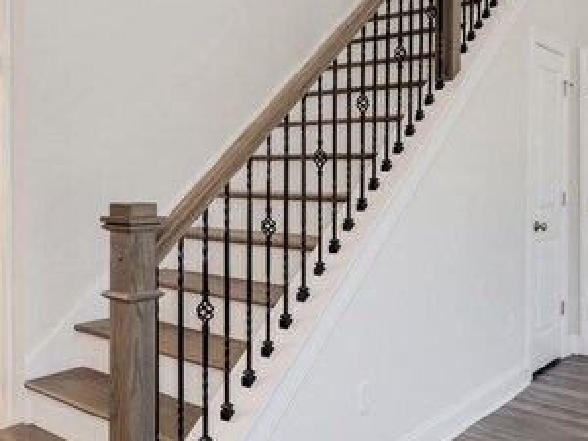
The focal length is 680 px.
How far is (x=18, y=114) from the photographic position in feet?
8.95

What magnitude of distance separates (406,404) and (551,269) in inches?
80.7

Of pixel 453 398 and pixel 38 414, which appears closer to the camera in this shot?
pixel 38 414

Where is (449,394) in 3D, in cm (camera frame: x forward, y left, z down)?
(330, -70, 80)

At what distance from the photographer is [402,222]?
282 centimetres

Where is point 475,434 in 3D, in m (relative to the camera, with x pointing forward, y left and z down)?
(3.39, -0.84, 1.00)

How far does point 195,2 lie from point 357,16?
3.96 ft

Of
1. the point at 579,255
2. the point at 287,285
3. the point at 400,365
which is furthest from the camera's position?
the point at 579,255

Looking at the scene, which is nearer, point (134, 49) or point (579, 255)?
point (134, 49)

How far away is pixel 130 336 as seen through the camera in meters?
1.83

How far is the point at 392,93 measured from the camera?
414cm

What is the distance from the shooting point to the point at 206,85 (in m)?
3.59

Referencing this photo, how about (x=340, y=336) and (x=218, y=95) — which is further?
(x=218, y=95)

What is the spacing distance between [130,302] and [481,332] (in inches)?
89.2

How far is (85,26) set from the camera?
9.52 feet

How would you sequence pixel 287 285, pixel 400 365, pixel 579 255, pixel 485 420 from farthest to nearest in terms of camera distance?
1. pixel 579 255
2. pixel 485 420
3. pixel 400 365
4. pixel 287 285

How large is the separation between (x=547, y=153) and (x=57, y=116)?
3061 millimetres

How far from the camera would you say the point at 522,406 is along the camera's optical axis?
150 inches

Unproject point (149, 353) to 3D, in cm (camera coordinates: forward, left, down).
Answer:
(188, 40, 37)

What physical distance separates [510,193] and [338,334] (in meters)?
1.80

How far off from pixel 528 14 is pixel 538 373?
213 centimetres

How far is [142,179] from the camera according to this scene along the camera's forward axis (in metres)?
3.25

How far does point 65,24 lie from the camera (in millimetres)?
2816
